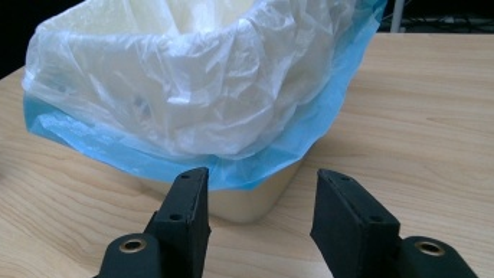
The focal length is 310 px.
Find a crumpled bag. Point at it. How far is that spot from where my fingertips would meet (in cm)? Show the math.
Where the fingertips would meet: pixel (260, 196), depth ≈ 11.2 cm
Crumpled bag: pixel (183, 87), depth ≈ 13.3 cm
Forward = object depth - fingertip depth = 13.3 - 11.2 = 2.1 cm
Right of the fingertips ≈ -3.1 cm
Down from the fingertips ≈ -4.5 cm
Straight-line distance = sqrt(forward^2 + right^2 + down^2) = sqrt(2.1^2 + (-3.1)^2 + (-4.5)^2) = 5.9 cm
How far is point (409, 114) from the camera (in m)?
0.29
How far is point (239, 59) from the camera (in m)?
0.13
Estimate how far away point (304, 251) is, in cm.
21.2
